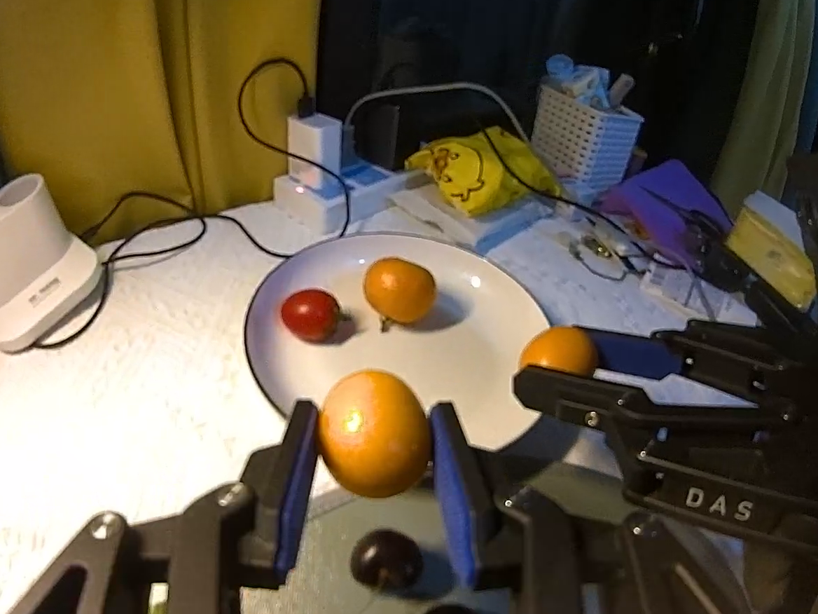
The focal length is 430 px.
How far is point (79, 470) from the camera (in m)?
0.170
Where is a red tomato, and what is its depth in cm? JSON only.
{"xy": [309, 312], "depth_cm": 23.7}
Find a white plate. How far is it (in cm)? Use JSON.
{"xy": [461, 353], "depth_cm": 25.5}
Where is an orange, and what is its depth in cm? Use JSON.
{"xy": [375, 439], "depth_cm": 10.4}
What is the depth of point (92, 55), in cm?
20.5
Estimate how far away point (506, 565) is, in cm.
6.4
